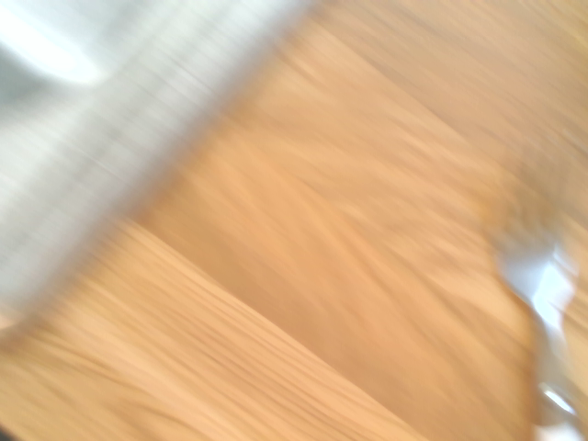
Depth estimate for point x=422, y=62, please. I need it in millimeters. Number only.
191

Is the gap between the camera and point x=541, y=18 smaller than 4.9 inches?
no

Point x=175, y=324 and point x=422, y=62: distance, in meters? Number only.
0.127

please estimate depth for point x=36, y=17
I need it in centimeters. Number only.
19.1

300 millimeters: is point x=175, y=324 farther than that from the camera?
no

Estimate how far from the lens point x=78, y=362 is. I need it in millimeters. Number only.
202

